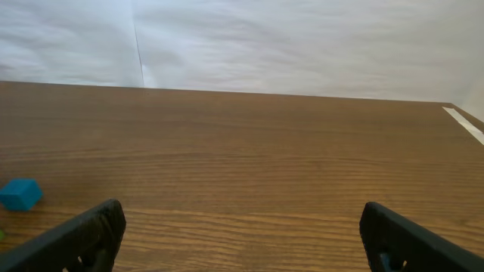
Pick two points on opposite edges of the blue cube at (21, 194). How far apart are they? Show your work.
Actual size ≈ 3.8 cm
Endpoints: (21, 179), (21, 211)
Size in pixels = 211 - 179 = 32 px
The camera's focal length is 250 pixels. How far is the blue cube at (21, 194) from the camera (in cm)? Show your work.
Distance from the camera = focal length × actual size / size in pixels = 250 × 3.8 / 32 = 29.7 cm
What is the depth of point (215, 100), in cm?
60.1
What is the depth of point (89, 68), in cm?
60.7
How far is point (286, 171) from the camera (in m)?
0.39
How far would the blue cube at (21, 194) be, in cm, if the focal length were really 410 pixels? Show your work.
Distance from the camera = focal length × actual size / size in pixels = 410 × 3.8 / 32 = 48.7 cm
